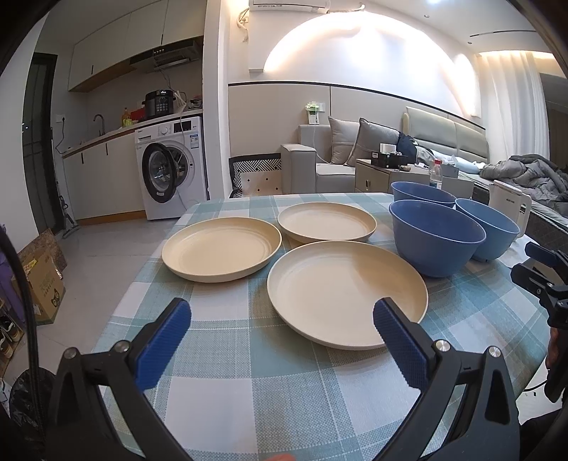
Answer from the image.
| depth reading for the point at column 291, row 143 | 6.8 ft |
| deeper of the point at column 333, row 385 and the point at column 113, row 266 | The point at column 113, row 266 |
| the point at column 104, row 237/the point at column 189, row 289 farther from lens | The point at column 104, row 237 |
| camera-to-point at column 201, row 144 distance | 5.0 ft |
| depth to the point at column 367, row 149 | 5.3 ft |
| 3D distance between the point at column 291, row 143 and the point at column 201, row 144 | 3.1 ft |
